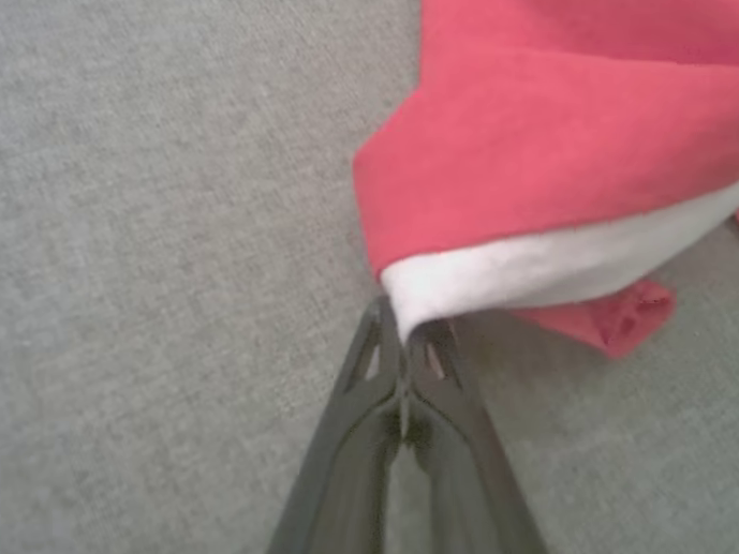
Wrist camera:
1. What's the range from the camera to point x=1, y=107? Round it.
I'd estimate 0.12 meters.
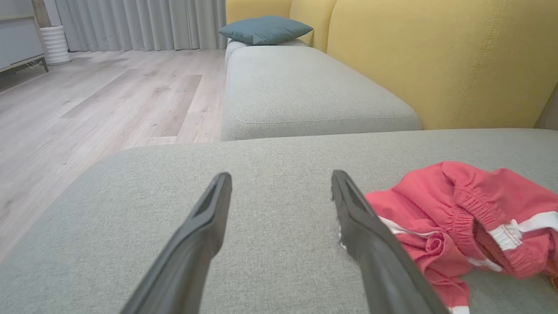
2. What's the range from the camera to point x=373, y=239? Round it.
I'd estimate 0.07 meters.
